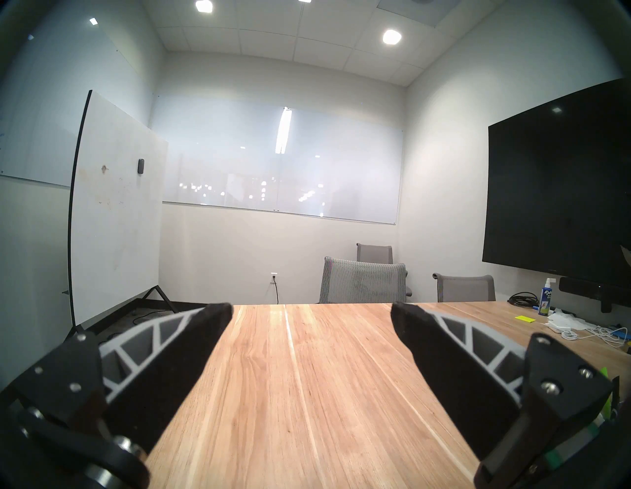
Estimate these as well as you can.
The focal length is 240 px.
1. how far away is the spot at pixel <101, 309> from the spot at pixel <163, 208>
In metres, please.
1.34 meters.
2. What's the depth to the spot at pixel <101, 309>? In metres, please.
1.47 meters.
3. I want the one farther from the camera, the spot at pixel <360, 82> or the spot at pixel <383, 277>.
The spot at pixel <360, 82>.
4. Depth to the spot at pixel <321, 446>, please. In metres, please.
0.31 meters.
5. Please tell me the depth of the spot at pixel <163, 208> as seen from the camera. In metres, please.
2.49 meters.
